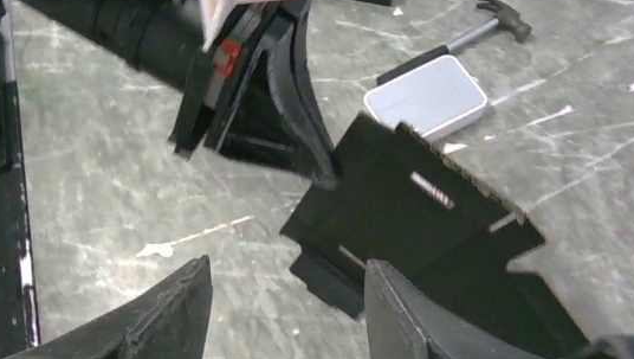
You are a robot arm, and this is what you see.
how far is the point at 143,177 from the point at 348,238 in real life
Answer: Around 24.8 cm.
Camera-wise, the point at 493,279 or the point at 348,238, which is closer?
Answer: The point at 493,279 is closer to the camera.
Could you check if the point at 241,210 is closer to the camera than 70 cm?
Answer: Yes
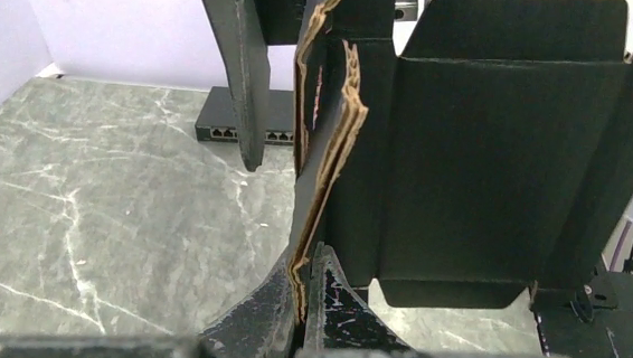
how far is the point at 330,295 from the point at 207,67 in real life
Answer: Around 73.8 cm.
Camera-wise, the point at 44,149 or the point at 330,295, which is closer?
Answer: The point at 330,295 is closer to the camera.
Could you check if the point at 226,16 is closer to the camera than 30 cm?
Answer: Yes
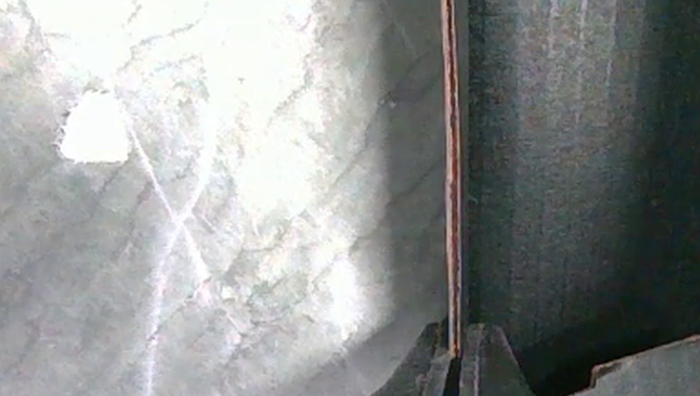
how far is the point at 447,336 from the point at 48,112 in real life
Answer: Around 7.1 cm.
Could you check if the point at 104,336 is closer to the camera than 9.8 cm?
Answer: No
